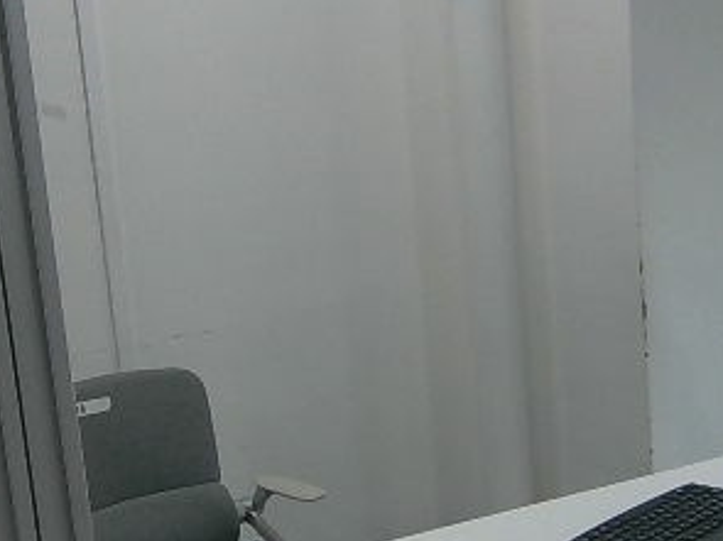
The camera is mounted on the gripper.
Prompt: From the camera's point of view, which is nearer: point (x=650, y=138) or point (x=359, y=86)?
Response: point (x=650, y=138)

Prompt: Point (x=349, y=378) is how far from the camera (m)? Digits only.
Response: 2.93

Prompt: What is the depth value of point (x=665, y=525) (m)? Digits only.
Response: 1.52

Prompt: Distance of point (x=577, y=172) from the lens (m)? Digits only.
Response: 2.58

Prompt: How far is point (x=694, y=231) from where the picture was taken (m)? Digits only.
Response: 2.54

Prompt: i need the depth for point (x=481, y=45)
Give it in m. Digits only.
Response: 2.71

